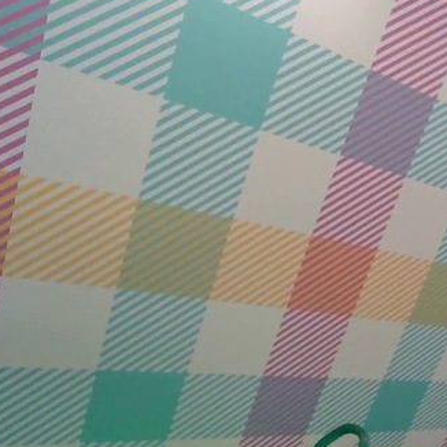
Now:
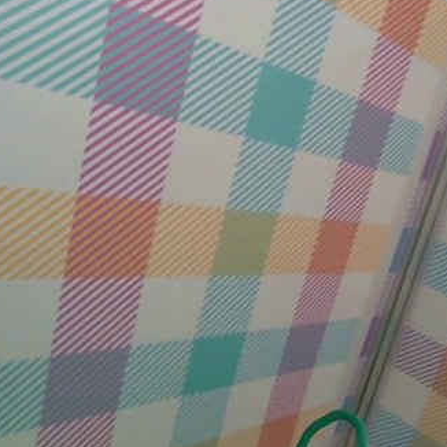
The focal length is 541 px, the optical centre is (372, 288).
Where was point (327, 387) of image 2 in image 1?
out of view
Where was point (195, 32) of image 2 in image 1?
[435, 97]
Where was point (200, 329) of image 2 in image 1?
[390, 372]
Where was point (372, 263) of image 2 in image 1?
out of view
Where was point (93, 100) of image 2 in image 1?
[340, 155]
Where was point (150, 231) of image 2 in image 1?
[364, 274]
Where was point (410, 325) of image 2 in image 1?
out of view
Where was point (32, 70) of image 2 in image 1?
[298, 128]
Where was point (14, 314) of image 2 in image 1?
[243, 334]
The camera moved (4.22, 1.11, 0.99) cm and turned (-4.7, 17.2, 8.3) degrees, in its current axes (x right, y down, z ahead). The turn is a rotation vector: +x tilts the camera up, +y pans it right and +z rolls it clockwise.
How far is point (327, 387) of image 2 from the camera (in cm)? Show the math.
In image 1: out of view, so can't triangulate
Depth ≈ 98.9 cm
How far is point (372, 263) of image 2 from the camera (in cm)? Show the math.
In image 1: out of view, so can't triangulate
Depth ≈ 93.9 cm
